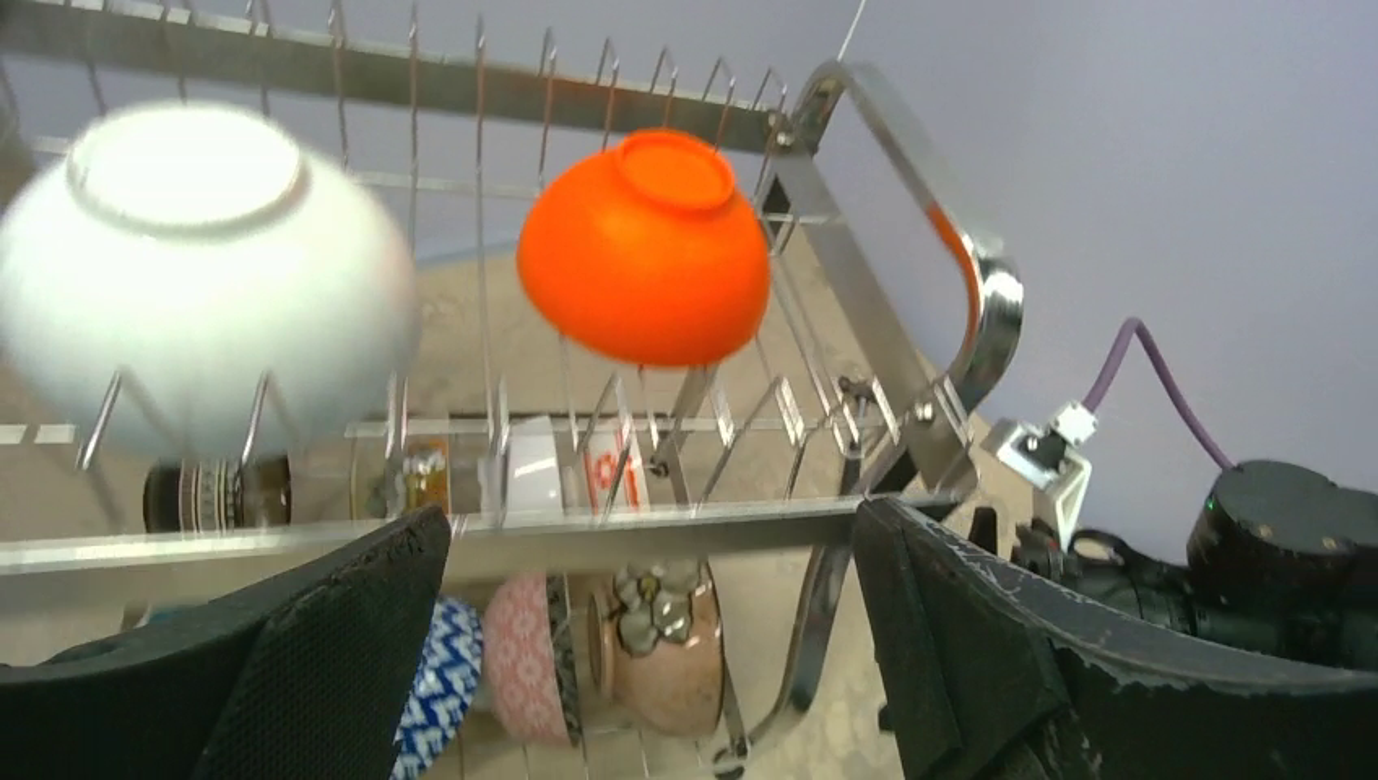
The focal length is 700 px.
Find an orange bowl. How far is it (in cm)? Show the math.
Pixel: (644, 264)
Endpoints: (590, 158), (700, 365)
Size in the image = sqrt((700 - 590)^2 + (365 - 158)^2) = 234 px
True size ≈ 9.4 cm
Depth = focal length * true size / size in the image = 700 * 9.4 / 234 = 28.1 cm
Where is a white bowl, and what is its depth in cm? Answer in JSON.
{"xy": [208, 267], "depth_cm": 18.3}
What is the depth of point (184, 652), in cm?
7.5
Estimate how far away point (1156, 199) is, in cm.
65.1
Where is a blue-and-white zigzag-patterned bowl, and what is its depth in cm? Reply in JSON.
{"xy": [452, 654], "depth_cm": 39.1}
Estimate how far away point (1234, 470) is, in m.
0.329
